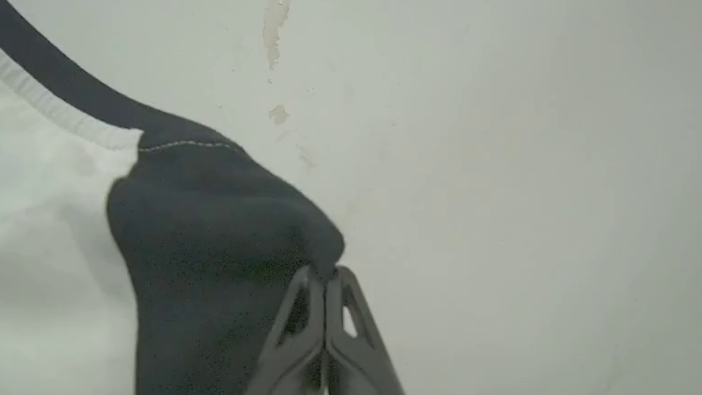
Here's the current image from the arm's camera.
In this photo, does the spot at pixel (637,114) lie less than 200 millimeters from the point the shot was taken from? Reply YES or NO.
NO
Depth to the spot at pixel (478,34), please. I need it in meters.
0.388 meters
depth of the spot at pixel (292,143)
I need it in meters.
0.405 meters
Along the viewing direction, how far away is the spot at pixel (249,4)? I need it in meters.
0.443 meters
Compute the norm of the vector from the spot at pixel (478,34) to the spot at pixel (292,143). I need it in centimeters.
18.2 centimeters
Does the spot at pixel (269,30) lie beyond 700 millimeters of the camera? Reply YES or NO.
NO
